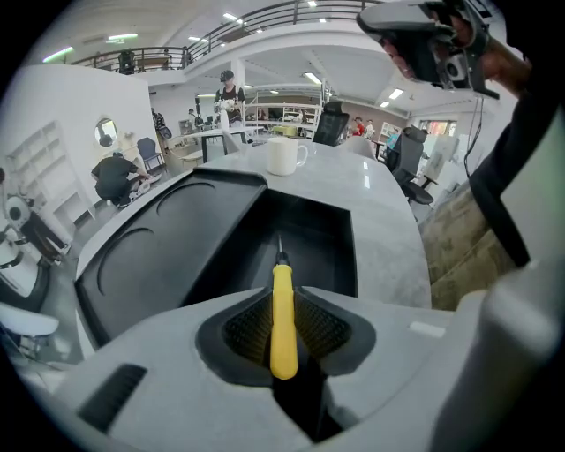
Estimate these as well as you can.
how far between the white cup @ <283, 157> and the point at <395, 286>
Answer in a sentence. (Use unknown if it's out of view.)
Answer: It's about 14.6in.
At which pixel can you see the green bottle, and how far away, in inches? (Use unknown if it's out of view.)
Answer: unknown
How far off is the pale marble table @ <388, 230> from whoever took this picture? Tell me briefly. (Use unknown if it's out of view.)
Answer: 9.6in or so.
Determine the distance from the point at <343, 179> to the point at <230, 154>. Tell me briefly.
Answer: About 18.2in.
